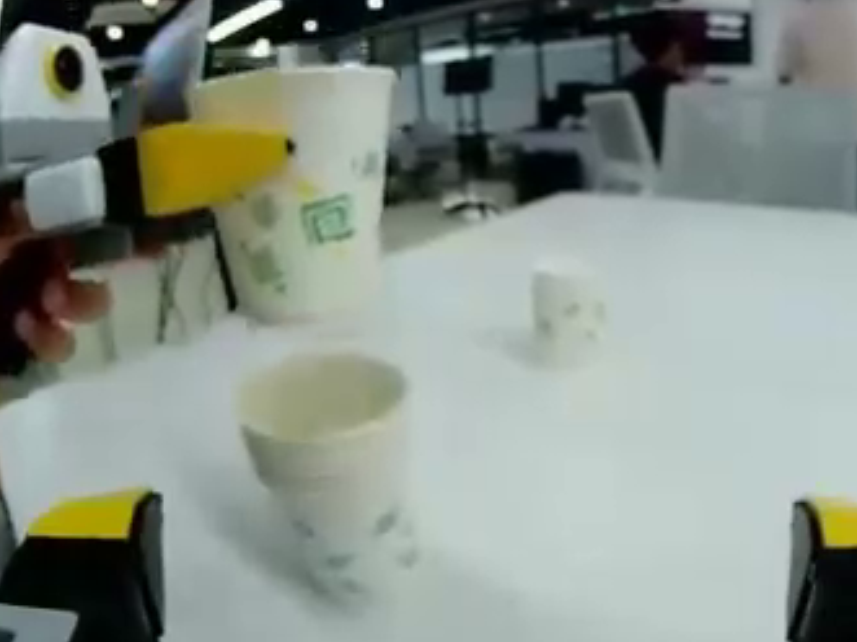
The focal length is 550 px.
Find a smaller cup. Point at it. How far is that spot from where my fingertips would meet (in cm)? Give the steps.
Where the fingertips would meet: pixel (514, 486), depth: about 12.8 cm
Smaller cup: pixel (565, 291), depth: about 42.3 cm
Forward = object depth - fingertip depth = 42.3 - 12.8 = 29.5 cm
Right of the fingertips: about 6.4 cm
Down from the fingertips: about -3.3 cm
Total distance = sqrt(forward^2 + right^2 + down^2) = sqrt(29.5^2 + 6.4^2 + (-3.3)^2) = 30.4 cm
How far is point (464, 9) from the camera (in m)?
5.438
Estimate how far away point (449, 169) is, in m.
5.845
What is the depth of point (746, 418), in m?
0.339
